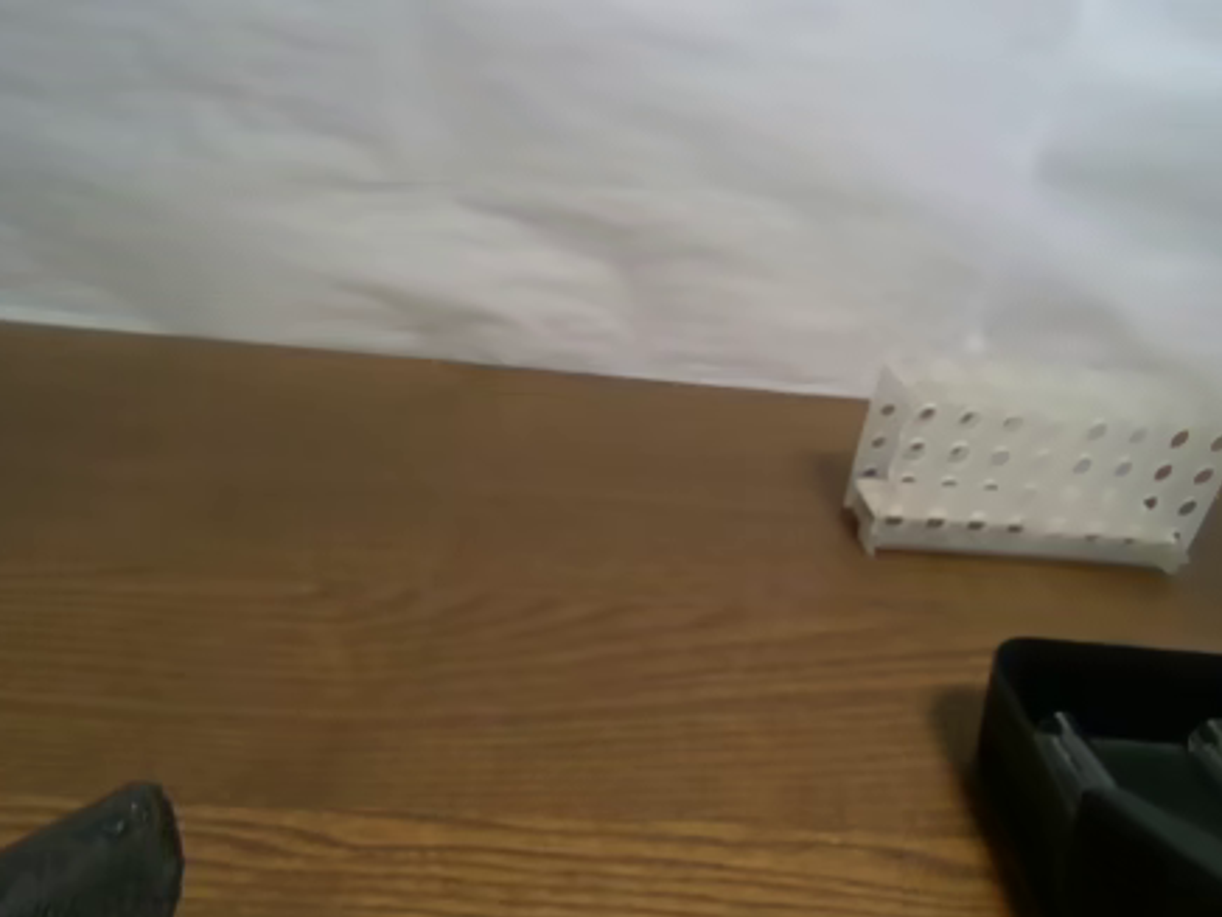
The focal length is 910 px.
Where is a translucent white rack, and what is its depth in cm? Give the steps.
Location: (1021, 461)
Edge pixels: (1039, 553), (1051, 371)
Span in pixels = √((1051 − 1039)² + (553 − 371)²) = 182 px
Real span ≈ 9.6 cm
Depth = focal length × real span ÷ span in pixels = 910 × 9.6 ÷ 182 = 48.0 cm
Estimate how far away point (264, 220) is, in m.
0.57
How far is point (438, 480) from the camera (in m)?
0.49
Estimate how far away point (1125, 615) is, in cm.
45.3
